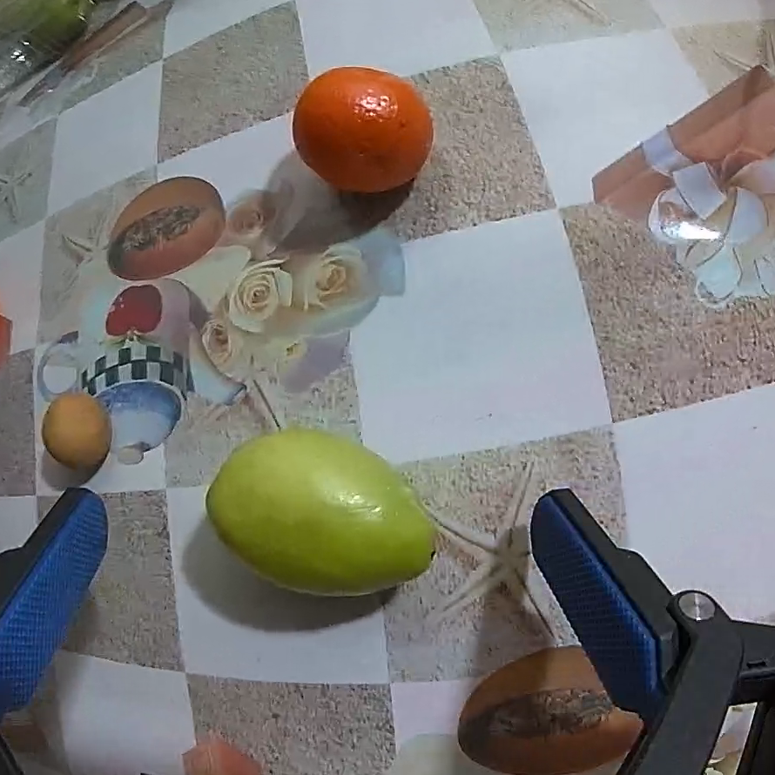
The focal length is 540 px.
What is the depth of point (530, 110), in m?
0.145
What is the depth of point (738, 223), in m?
0.114
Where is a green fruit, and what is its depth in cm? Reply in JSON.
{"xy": [306, 506], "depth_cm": 10.9}
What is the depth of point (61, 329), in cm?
19.7
